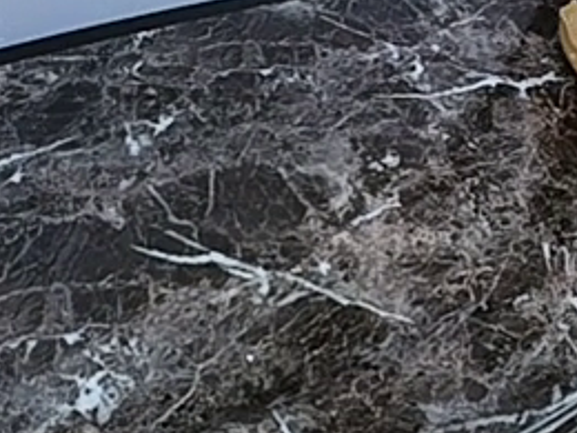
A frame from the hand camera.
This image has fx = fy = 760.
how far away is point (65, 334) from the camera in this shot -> 39.0 centimetres.
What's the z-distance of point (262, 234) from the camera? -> 46.1 centimetres.
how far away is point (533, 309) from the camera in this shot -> 48.4 centimetres.
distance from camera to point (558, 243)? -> 52.5 centimetres.
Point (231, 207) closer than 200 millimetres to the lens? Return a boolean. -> False
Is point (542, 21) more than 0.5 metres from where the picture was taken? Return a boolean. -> True
